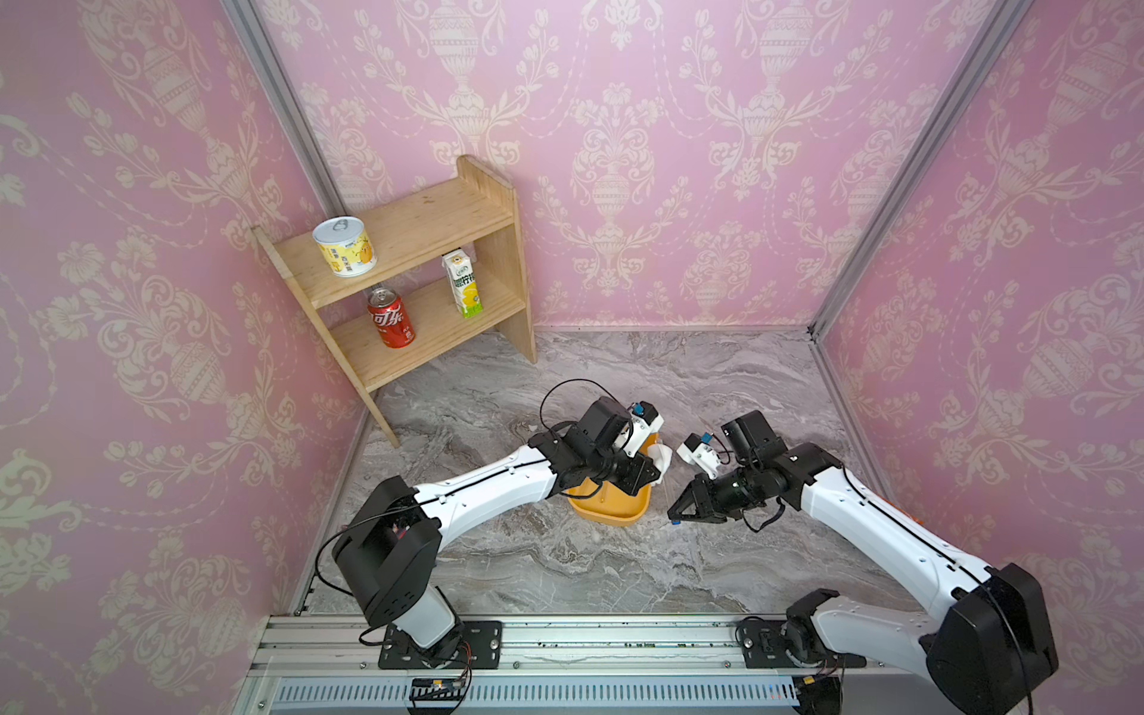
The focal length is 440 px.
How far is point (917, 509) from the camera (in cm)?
90.8
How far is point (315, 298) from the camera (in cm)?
68.3
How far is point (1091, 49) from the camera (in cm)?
60.3
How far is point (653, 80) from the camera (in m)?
0.792
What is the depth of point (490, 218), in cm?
82.0
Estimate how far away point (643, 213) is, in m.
0.989
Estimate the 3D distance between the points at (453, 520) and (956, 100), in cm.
106.4
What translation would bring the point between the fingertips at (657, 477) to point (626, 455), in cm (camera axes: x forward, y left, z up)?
-7.5, 6.3, 5.4
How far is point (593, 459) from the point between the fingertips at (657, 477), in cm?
18.2
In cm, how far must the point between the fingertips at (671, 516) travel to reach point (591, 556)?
19.5
